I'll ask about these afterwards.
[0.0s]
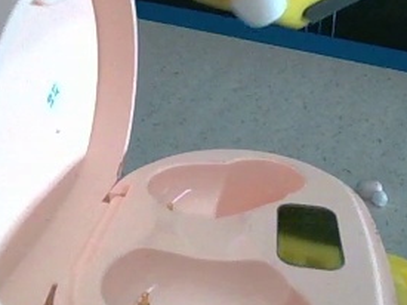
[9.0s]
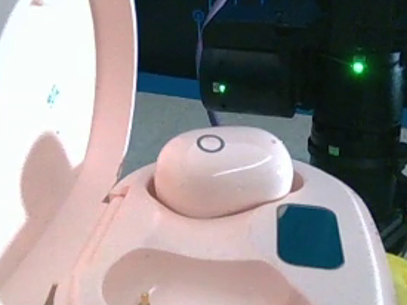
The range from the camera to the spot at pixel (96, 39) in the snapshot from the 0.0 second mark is 4.2 inches.
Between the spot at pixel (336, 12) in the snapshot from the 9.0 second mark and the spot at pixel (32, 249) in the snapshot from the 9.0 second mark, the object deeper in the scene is the spot at pixel (336, 12) in the snapshot from the 9.0 second mark.
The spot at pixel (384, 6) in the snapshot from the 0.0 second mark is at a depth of 27.1 inches.
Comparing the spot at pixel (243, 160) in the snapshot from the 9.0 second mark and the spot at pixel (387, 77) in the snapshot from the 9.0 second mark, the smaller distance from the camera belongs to the spot at pixel (243, 160) in the snapshot from the 9.0 second mark.
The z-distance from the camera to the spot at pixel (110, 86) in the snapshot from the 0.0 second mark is 4.5 inches.
